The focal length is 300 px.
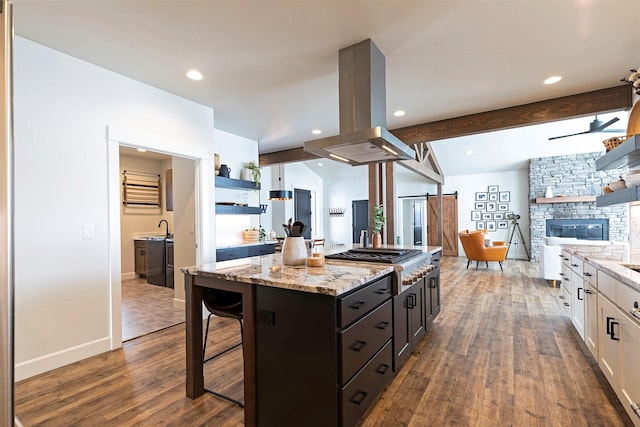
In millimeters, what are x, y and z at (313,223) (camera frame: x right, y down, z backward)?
(-220, 339, -10289)

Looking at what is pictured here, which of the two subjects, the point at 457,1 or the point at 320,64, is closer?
the point at 457,1

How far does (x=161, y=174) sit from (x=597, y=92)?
7.23 metres

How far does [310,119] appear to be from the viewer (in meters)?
4.29

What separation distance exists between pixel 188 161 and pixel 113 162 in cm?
110

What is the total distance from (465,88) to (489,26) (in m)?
1.15

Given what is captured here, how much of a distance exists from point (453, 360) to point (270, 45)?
299 centimetres

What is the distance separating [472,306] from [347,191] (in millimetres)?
7181

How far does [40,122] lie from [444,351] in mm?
3867

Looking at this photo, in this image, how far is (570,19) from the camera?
212cm

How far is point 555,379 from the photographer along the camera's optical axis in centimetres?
223

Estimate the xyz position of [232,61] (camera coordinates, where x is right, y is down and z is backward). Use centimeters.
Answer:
(-77, -134, -268)

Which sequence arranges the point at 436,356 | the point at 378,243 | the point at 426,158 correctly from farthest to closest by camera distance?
the point at 426,158, the point at 378,243, the point at 436,356

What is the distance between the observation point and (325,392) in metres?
1.47

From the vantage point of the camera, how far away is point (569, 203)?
306 inches

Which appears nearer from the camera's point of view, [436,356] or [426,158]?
[436,356]

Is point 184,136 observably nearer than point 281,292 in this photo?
No

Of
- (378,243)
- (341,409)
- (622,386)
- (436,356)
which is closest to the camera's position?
(341,409)

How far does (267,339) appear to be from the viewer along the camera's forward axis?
1.66 meters

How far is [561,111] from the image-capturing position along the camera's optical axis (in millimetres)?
3551

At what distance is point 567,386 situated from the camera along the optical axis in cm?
213

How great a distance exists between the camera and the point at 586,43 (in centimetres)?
243

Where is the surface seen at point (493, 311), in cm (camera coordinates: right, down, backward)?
(220, 124, -385)
